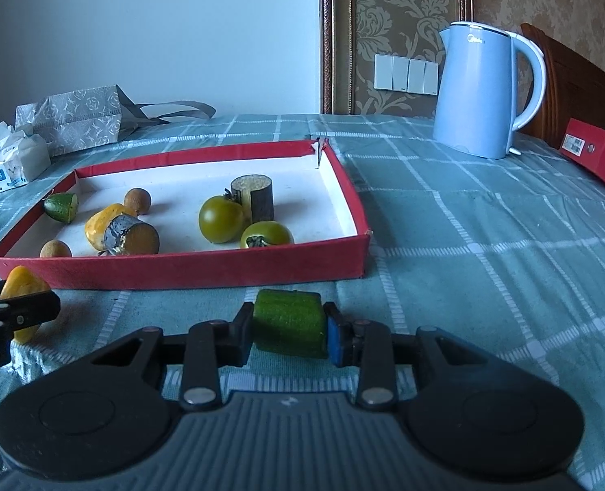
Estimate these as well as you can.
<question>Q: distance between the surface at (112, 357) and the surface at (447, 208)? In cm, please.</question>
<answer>30.7</answer>
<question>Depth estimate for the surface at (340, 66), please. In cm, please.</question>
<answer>62.5</answer>
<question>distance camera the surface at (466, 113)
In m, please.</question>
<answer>0.424</answer>
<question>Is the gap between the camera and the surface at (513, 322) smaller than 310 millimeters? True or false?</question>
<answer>True</answer>
